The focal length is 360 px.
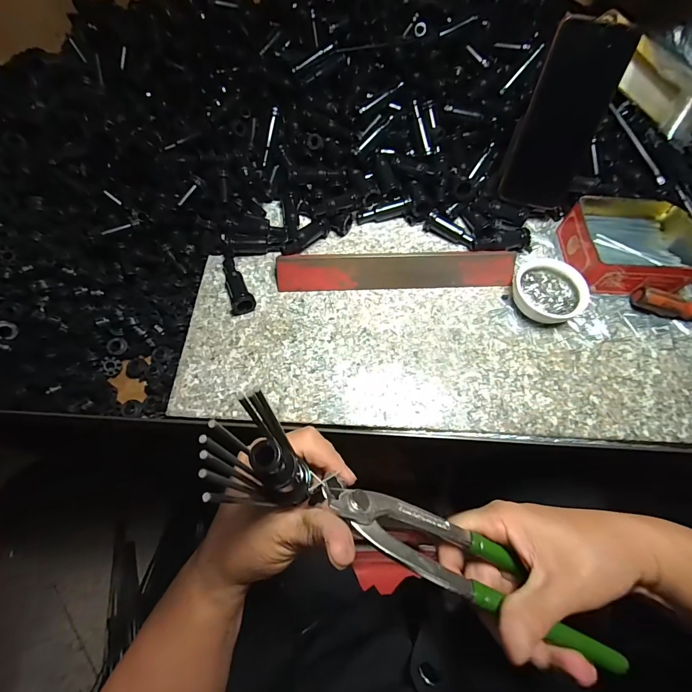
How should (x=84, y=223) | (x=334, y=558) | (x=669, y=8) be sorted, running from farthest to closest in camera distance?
1. (x=669, y=8)
2. (x=84, y=223)
3. (x=334, y=558)

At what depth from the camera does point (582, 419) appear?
345mm

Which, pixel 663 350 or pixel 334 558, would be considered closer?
pixel 334 558

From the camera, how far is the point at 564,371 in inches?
14.48

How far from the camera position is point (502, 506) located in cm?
23.7

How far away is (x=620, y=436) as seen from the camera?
340mm

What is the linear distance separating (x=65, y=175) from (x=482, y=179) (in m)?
0.466

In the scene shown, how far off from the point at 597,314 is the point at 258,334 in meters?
0.368

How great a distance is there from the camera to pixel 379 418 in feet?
1.108

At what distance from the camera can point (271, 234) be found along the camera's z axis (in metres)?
0.424

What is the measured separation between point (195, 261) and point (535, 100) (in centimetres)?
40.4

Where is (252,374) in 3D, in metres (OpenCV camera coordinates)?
(-0.090, 0.028, 0.354)

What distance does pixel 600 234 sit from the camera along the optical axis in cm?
42.8

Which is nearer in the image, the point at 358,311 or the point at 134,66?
the point at 358,311

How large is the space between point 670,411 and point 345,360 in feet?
1.041

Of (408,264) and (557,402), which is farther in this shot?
(408,264)

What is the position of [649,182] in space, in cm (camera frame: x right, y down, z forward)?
(35.9, -19.3, 43.1)

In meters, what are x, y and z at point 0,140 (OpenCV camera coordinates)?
(-0.367, -0.218, 0.387)

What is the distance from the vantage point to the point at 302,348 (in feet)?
1.210

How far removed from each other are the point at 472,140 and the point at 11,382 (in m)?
0.584

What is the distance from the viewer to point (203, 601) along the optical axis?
221mm

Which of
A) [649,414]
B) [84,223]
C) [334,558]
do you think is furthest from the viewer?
[84,223]

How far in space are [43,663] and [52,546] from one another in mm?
260
